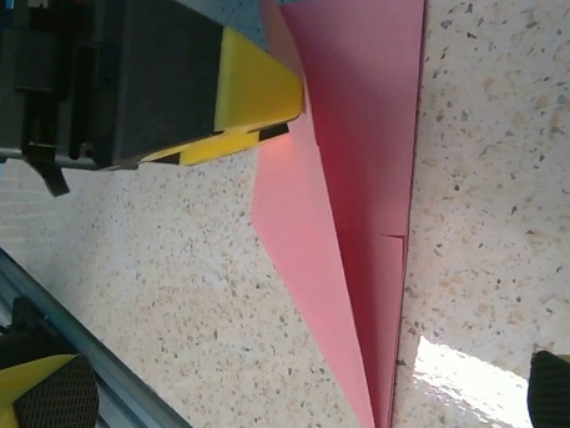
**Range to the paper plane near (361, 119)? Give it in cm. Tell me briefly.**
The paper plane near (361, 119) sits 20.6 cm from the camera.

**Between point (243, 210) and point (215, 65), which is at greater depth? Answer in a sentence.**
Between point (243, 210) and point (215, 65), the object deeper in the scene is point (243, 210).

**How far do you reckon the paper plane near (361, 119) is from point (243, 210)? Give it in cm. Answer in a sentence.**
A straight line from the paper plane near (361, 119) to point (243, 210) would be 8.9 cm long.

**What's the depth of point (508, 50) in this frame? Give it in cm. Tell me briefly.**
By my estimate, point (508, 50) is 15.9 cm from the camera.

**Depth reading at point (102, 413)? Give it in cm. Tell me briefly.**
The z-distance from the camera to point (102, 413) is 39.3 cm.

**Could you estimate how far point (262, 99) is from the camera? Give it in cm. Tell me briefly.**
Measured from the camera, point (262, 99) is 17.2 cm away.

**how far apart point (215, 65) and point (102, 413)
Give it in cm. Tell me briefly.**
Straight-line distance, point (215, 65) to point (102, 413): 33.3 cm.

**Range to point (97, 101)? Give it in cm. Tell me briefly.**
By my estimate, point (97, 101) is 17.1 cm from the camera.

